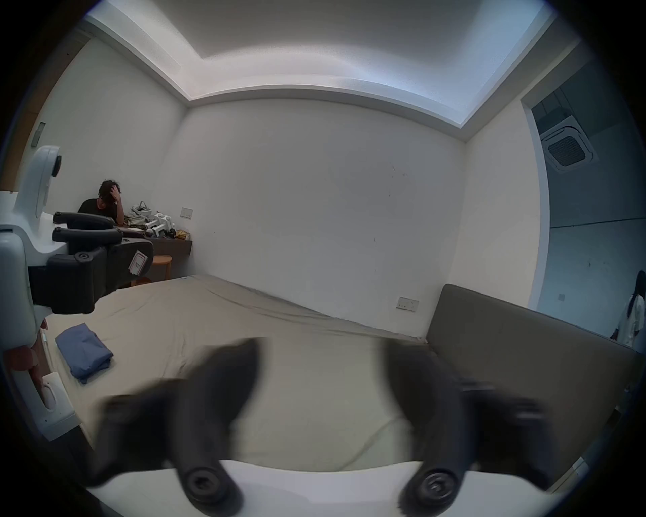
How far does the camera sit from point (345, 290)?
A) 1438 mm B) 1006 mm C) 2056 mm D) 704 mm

A

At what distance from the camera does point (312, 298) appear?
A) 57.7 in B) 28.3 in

A

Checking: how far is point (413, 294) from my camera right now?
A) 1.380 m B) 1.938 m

A

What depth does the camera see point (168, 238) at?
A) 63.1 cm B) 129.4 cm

B

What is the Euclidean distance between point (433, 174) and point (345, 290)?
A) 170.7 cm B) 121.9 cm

B

